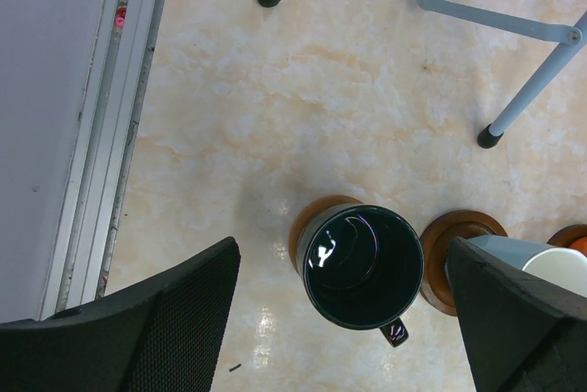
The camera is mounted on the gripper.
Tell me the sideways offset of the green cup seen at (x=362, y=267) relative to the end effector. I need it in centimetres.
right 1.9 centimetres

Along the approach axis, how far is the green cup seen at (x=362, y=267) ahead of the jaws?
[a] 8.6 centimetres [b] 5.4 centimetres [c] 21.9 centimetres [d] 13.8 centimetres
a

